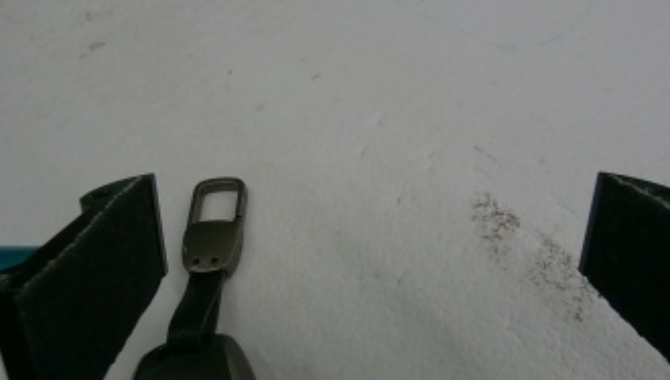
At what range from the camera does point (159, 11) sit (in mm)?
253

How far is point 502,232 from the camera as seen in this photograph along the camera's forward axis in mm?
166

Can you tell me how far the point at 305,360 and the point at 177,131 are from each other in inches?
4.60

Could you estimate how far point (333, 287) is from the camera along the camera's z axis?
15.6 cm

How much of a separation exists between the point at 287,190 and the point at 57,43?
16.9 centimetres

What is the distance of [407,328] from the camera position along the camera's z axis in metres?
0.147

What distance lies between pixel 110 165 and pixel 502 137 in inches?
6.71

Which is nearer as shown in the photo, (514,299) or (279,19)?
(514,299)

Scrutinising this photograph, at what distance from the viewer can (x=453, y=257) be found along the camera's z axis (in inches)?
6.33

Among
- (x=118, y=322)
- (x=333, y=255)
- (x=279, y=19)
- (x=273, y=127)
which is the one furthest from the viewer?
(x=279, y=19)

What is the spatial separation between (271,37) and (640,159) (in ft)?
0.600

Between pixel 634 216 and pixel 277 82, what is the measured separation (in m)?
0.168

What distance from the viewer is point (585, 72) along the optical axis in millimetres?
213

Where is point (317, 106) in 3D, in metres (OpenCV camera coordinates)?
(-0.008, -0.039, 0.205)

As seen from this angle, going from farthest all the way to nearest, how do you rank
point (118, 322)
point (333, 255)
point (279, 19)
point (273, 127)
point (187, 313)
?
point (279, 19)
point (273, 127)
point (333, 255)
point (187, 313)
point (118, 322)

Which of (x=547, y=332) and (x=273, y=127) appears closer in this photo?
(x=547, y=332)

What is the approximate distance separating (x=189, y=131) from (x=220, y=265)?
2.97 inches

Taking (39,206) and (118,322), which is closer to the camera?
(118,322)

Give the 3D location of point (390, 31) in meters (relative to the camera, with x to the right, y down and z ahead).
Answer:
(0.030, -0.085, 0.235)

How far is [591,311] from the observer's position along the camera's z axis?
0.148 m

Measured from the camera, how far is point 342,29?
9.36 inches

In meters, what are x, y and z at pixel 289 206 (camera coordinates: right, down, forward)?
(-0.018, 0.006, 0.175)

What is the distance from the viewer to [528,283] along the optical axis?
0.155m
